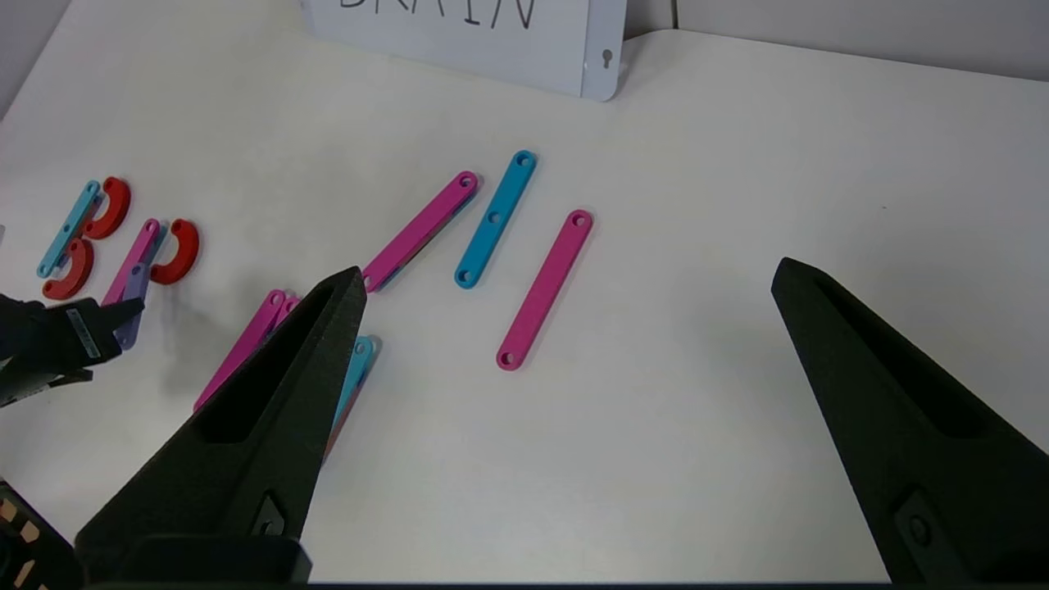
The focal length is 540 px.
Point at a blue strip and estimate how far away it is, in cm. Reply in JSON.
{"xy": [522, 165], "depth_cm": 42.0}
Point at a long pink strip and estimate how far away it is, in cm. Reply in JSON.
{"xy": [274, 301], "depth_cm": 46.0}
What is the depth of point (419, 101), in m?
0.48
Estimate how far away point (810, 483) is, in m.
0.31
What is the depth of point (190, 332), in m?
0.49
